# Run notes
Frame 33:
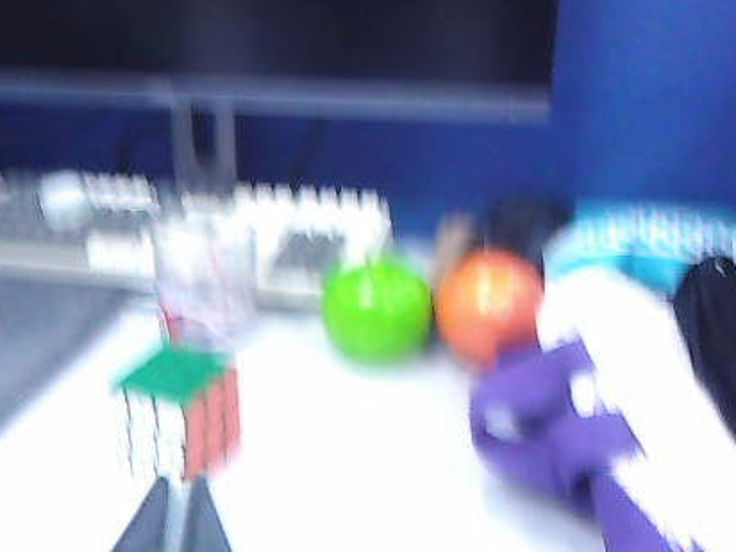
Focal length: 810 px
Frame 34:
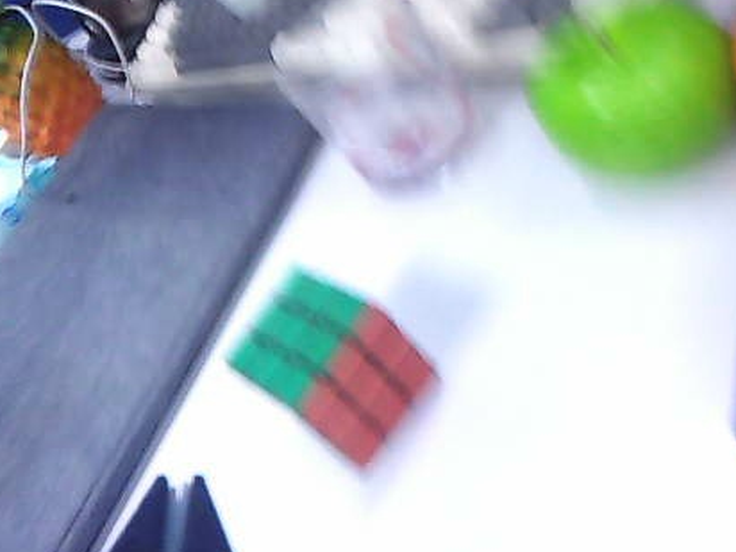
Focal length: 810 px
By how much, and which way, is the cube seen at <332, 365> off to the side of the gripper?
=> The lateral move that lines the hand up with the cube seen at <332, 365> is 3.7 cm right.
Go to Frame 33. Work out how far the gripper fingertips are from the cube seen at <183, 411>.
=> The gap between the jaw tips and the cube seen at <183, 411> is about 35.0 cm.
